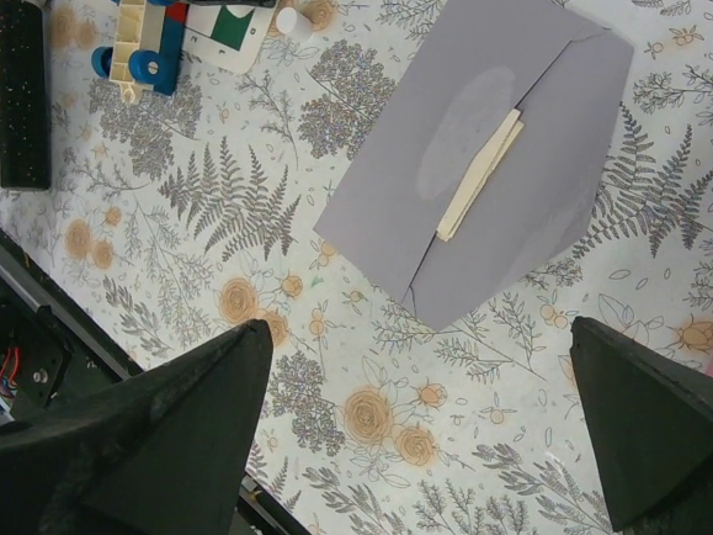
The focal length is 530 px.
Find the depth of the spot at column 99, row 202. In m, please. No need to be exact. It's about 0.55 m away.
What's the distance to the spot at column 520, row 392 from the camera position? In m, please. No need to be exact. The spot at column 520, row 392 sits about 0.33 m away.
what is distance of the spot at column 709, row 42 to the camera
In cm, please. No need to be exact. I'd estimate 28 cm.
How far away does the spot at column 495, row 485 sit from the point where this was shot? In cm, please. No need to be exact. Close to 34 cm.
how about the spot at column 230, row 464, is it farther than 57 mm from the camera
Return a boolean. true
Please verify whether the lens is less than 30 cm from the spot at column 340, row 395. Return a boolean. false
